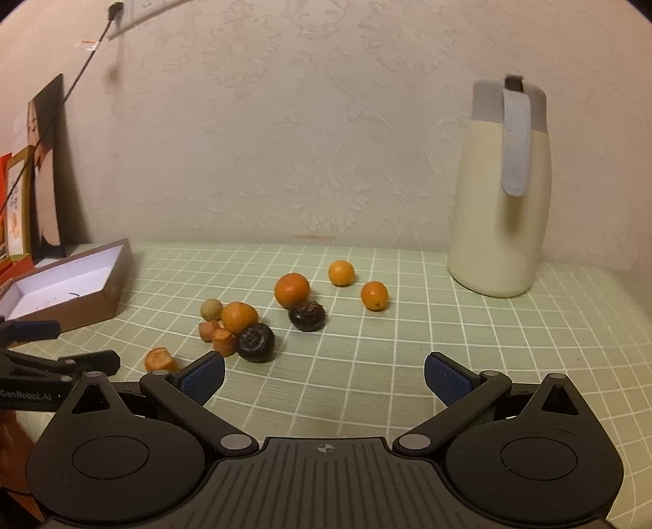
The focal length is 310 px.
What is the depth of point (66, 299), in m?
0.398
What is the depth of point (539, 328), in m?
0.294
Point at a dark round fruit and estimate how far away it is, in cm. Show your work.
Position in the image: (306, 315)
Edge pixels: (290, 320), (324, 312)
Size in the image = √((324 − 290)² + (320 − 312)²) = 35 px
Actual size ≈ 3.7 cm
Distance from the camera = focal length × actual size ÷ size in the image = 310 × 3.7 ÷ 35 = 32.8 cm
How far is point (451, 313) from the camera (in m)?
0.335
